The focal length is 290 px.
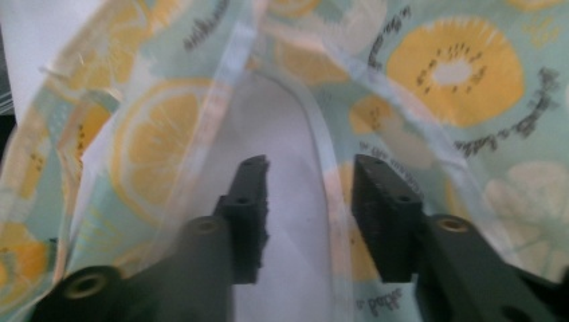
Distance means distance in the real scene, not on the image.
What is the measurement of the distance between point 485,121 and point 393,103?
4.6 centimetres

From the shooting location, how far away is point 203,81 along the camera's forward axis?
0.16 metres

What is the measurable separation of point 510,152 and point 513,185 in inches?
0.63

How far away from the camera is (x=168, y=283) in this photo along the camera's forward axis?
0.06 meters

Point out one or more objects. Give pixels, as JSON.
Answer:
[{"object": "translucent handle strap", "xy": [322, 134]}]

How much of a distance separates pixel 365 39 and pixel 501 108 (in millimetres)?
77

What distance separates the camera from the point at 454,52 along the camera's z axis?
15.6 centimetres

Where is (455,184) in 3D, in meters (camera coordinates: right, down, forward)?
(0.086, 0.011, 0.145)

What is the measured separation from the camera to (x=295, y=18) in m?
0.16

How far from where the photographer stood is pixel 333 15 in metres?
0.16

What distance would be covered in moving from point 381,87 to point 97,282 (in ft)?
0.49

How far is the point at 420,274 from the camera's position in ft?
0.24

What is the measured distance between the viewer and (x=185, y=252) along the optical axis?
6.5 cm

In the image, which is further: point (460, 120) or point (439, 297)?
point (460, 120)

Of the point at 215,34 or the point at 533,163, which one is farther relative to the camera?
the point at 215,34

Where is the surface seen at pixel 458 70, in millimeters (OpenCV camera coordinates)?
(94, -49, 156)

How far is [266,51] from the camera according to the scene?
0.17 meters
